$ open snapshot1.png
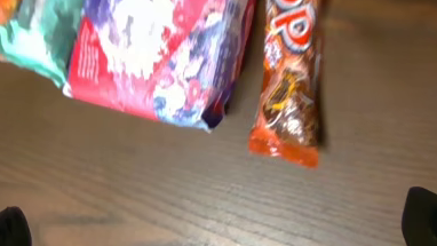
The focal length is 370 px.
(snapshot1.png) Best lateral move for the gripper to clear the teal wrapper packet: right.
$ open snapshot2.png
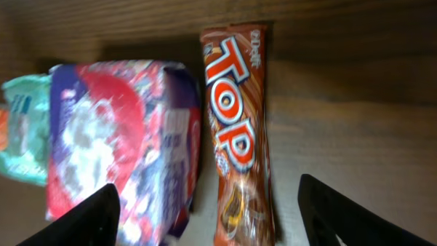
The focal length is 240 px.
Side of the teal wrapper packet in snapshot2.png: left.
